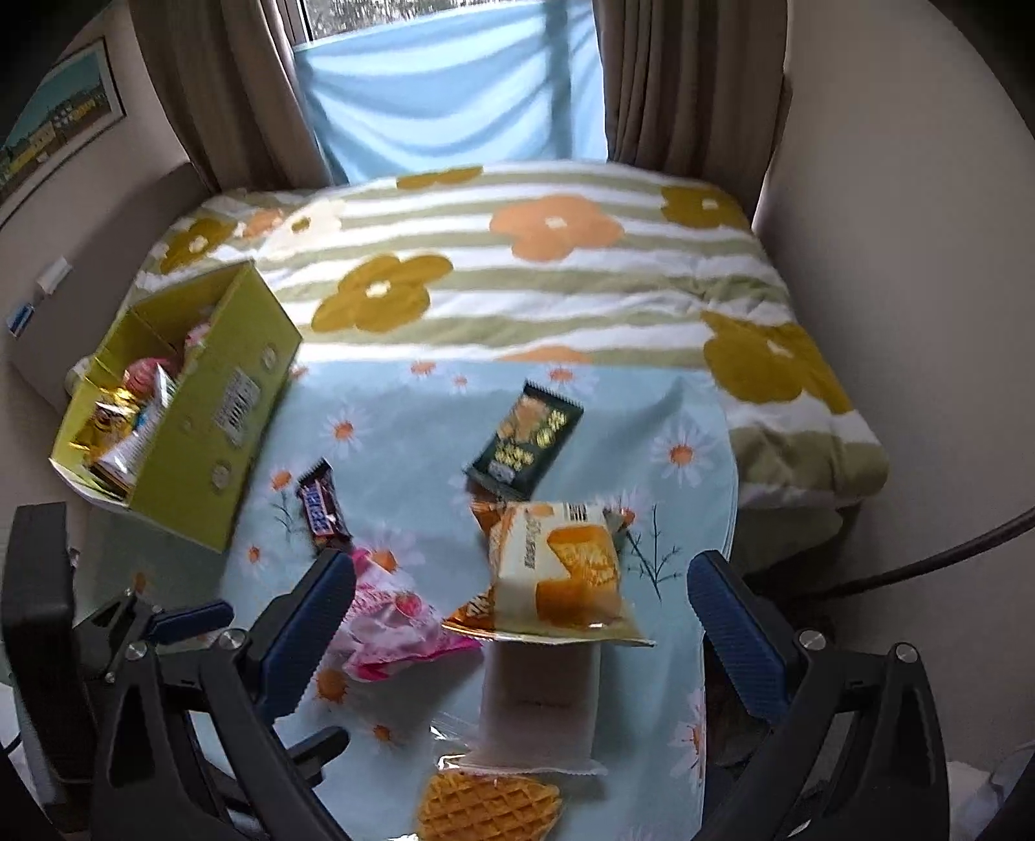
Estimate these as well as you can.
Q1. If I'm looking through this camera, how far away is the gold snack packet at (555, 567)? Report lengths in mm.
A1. 190 mm

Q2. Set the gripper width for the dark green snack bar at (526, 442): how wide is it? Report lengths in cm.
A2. 4.9 cm

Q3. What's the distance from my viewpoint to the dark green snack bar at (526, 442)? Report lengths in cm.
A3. 29.8 cm

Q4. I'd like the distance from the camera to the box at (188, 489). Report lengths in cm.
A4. 22.9 cm

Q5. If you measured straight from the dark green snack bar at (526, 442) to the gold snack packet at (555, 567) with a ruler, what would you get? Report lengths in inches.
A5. 4.9 in

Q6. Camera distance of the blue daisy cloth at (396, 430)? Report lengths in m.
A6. 0.324 m

